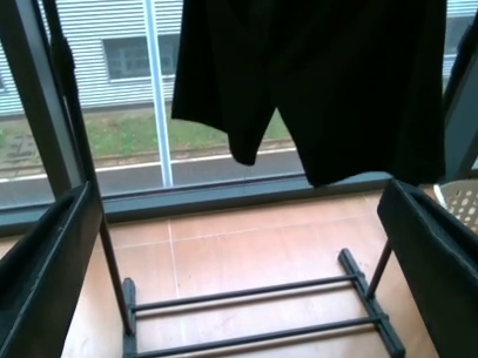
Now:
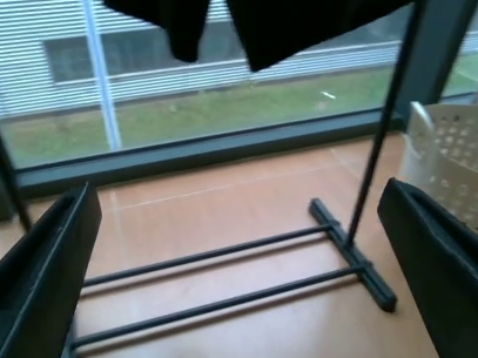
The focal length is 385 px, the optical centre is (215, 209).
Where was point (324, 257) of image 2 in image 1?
[347, 305]
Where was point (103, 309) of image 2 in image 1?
[158, 330]
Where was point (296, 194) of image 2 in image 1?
[328, 242]
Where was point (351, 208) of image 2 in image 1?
[376, 262]
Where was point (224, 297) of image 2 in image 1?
[258, 331]
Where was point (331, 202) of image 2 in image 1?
[359, 254]
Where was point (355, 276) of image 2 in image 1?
[372, 325]
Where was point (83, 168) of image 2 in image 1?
[147, 203]
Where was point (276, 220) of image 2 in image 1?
[308, 265]
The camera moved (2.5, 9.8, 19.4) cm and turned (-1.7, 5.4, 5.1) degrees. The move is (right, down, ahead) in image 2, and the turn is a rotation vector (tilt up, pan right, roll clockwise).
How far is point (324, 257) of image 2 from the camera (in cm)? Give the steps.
Match in image 1: (347, 305)
Lens distortion: small
Corrected for the turn = (347, 305) rotated by (1.7, -5.4, -5.1) degrees = (314, 280)
Parallax in y = 280 − 257 = 23 px
Pixels from centre = 280 − 209 = 71 px
Depth = (focal length × move down − pixels from centre × move ahead) / parallax = (385 × 9.8 − 71 × 19.4) / 23 = (3773 − 1377.4) / 23 = 2395.6 / 23 = 104.2 cm
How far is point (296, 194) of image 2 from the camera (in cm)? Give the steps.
Match in image 1: (328, 242)
Lens distortion: small
Corrected for the turn = (328, 242) rotated by (1.7, -5.4, -5.1) degrees = (291, 222)
Parallax in y = 222 − 194 = 28 px
Pixels from centre = 222 − 209 = 13 px
Depth = (focal length × move down − pixels from centre × move ahead) / parallax = (385 × 9.8 − 13 × 19.4) / 28 = (3773 − 252.2) / 28 = 3520.8 / 28 = 125.7 cm
